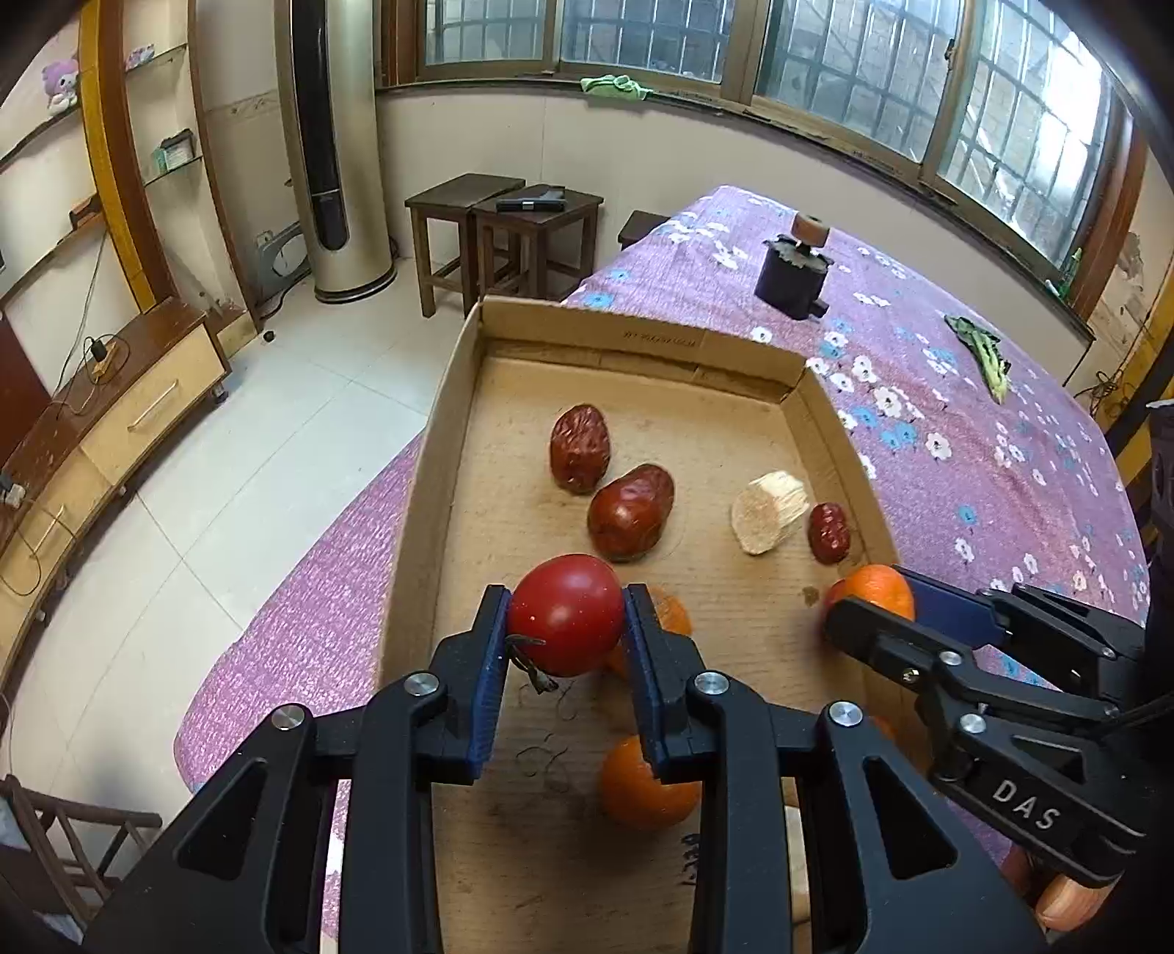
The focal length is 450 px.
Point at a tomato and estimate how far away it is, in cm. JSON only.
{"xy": [569, 604], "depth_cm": 10.3}
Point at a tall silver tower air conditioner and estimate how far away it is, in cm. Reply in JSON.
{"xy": [348, 220], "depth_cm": 138.4}
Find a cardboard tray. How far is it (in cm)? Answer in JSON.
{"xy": [532, 869], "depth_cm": 10.7}
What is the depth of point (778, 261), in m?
0.32
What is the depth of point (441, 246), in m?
1.50
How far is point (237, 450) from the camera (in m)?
1.15
